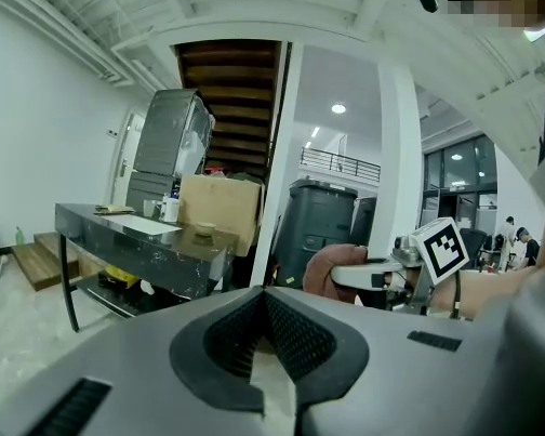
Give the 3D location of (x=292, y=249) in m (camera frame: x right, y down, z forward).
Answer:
(0.165, 0.258, 1.333)

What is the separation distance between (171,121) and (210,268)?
4.678ft

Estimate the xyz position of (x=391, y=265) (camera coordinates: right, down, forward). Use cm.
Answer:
(17.3, 7.0, 20.7)

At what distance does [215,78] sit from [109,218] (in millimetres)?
2060

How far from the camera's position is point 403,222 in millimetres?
976

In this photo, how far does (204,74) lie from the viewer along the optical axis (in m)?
1.542

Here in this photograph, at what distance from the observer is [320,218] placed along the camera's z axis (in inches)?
51.53

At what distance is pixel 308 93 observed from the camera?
7.874ft

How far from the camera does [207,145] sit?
1648 millimetres

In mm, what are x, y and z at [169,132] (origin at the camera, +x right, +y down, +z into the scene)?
(-912, -760, 1182)

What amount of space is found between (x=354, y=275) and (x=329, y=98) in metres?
3.264

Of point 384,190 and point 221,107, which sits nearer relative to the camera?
point 384,190

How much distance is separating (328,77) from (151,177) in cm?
269.1

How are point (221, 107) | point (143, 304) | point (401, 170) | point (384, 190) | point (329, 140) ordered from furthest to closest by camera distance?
point (329, 140), point (221, 107), point (384, 190), point (401, 170), point (143, 304)

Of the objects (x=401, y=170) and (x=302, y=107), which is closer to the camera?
(x=401, y=170)

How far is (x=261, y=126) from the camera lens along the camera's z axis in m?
2.266

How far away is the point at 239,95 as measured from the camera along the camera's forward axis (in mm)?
1792

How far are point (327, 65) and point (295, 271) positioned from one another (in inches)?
102.09

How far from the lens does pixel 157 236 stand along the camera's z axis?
57.5cm

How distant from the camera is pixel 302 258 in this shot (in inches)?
51.57

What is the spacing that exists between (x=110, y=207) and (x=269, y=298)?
3.872ft

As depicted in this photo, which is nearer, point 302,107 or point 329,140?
point 302,107

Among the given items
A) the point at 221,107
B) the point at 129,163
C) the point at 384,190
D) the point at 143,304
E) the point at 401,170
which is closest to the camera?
the point at 143,304
